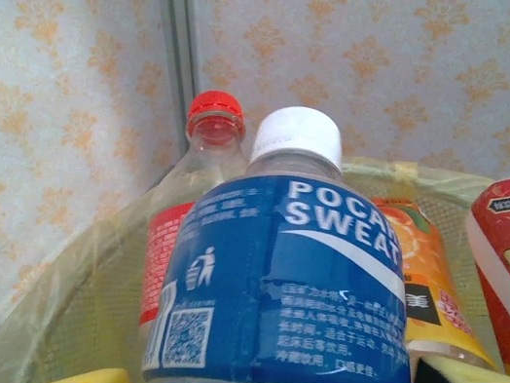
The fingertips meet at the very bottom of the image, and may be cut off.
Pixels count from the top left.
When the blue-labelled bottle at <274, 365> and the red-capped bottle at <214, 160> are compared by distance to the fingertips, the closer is the blue-labelled bottle.
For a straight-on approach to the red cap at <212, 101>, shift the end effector 1.2 inches to the left and 1.9 inches up.
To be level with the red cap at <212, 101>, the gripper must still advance 5.7 inches.
